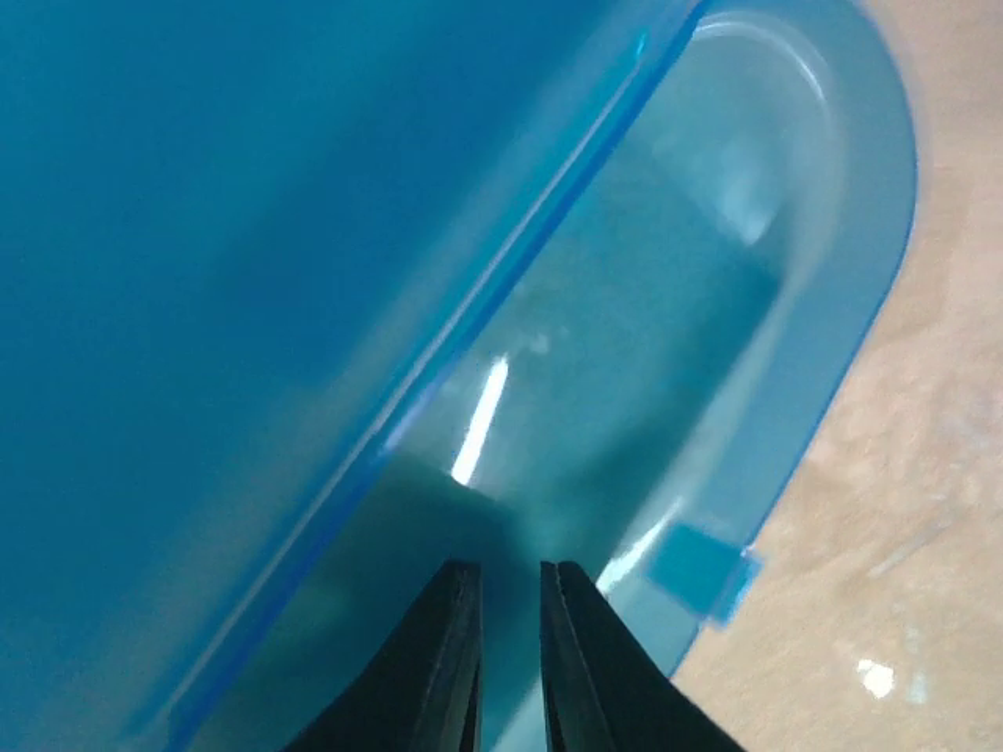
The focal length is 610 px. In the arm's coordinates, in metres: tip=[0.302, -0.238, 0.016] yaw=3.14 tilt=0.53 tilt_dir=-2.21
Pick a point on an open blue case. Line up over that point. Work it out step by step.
Open blue case: pixel (737, 282)
Where the gripper would land: (499, 581)
Gap right in the image ≈ 0.047 m
Gap up in the image ≈ 0.050 m
Image right, in the arm's axes = (cos(yaw), sin(yaw)) = (cos(3.14), sin(3.14)) = (-1.000, 0.002)
Image up, in the arm's axes = (-sin(yaw), cos(yaw)) = (-0.002, -1.000)
Move = gap right × image right + gap up × image up = 0.047 × (-1.000, 0.002) + 0.050 × (-0.002, -1.000) = (-0.047, -0.050) m
New position = tip + move = (0.302, -0.238) + (-0.047, -0.050) = (0.255, -0.288) m
Distance to move = √((-0.047)² + (-0.050)²) = 0.069 m
Lined up already (within 0.02 m)? 0.069 ≥ 0.02, so no
